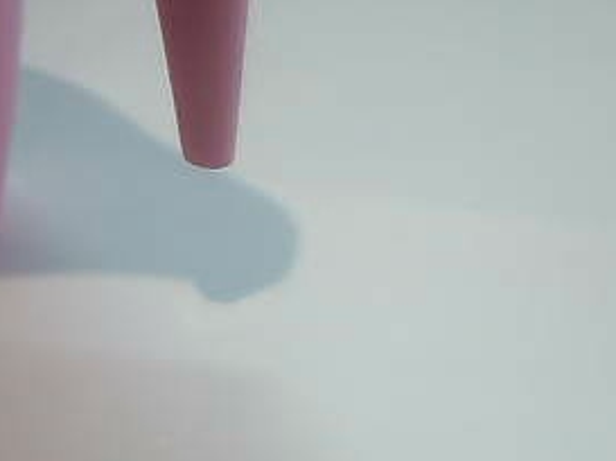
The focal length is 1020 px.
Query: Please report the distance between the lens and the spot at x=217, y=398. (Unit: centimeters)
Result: 26.4 centimeters
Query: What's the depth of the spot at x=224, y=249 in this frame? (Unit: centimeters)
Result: 31.2 centimeters
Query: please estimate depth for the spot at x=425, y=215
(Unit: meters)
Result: 0.328 meters
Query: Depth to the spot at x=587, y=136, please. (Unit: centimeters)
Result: 36.8 centimeters
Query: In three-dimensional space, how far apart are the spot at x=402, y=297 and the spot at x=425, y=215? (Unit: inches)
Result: 1.6 inches
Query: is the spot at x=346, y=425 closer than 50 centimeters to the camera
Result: yep
